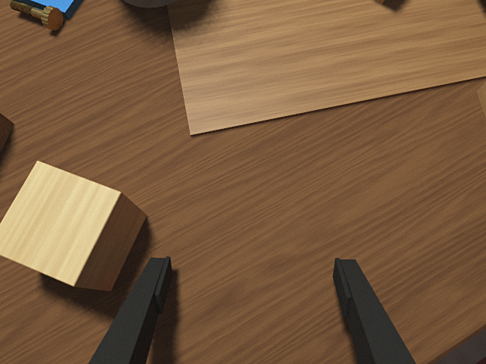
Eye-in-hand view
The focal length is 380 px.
> Is the gripper currently to the right of point (456, 7), so that it must move left? Return JSON.
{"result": false}
> Is the gripper currently to the right of the bolt, so that it must move left? Return JSON.
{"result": true}
> Is the gripper currently to the right of the cube near (70, 228), so that it must move left? Return JSON.
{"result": true}
